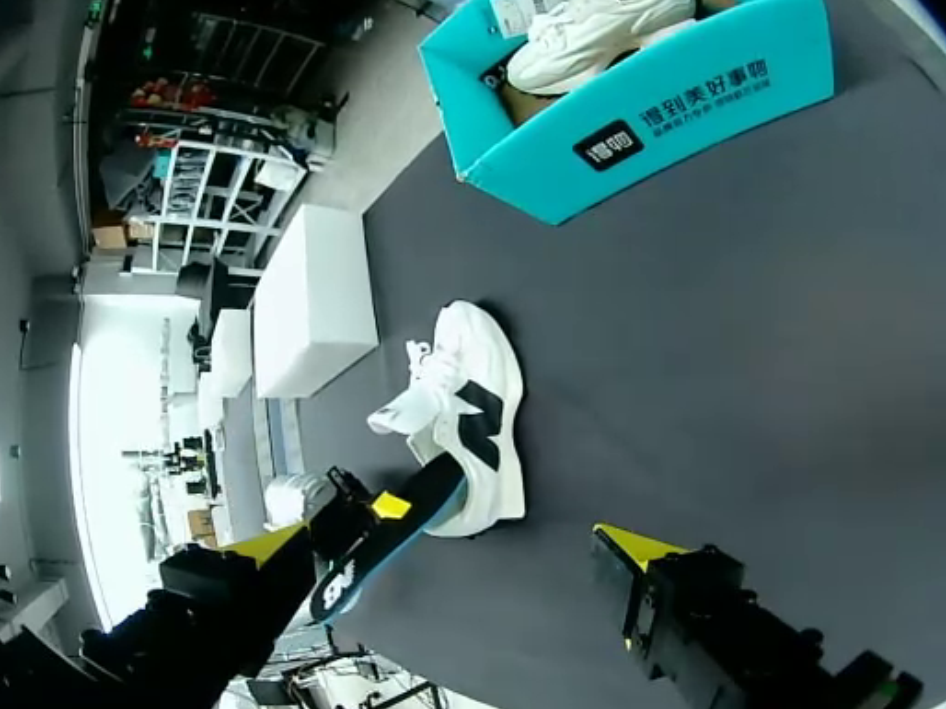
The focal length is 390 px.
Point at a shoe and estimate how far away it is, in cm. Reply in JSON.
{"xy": [455, 407], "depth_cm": 43.1}
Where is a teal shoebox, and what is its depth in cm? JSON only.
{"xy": [672, 104], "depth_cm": 21.9}
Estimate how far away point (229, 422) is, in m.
1.988
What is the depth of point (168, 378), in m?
3.382
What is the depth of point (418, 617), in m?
0.633
